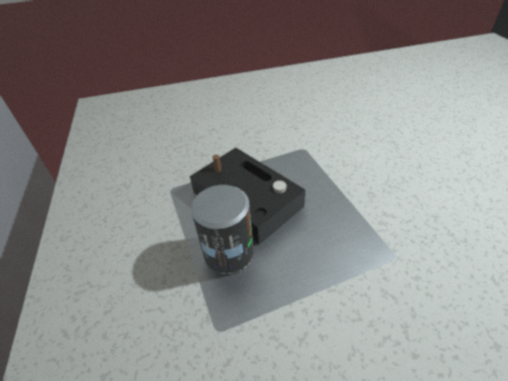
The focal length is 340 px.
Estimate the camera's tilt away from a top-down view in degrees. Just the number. 45
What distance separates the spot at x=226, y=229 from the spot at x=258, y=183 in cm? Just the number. 16
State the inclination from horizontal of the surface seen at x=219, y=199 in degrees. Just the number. 0
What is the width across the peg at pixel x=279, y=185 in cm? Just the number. 2
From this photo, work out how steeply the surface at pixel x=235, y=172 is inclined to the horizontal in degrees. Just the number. 1
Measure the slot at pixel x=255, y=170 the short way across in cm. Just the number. 2
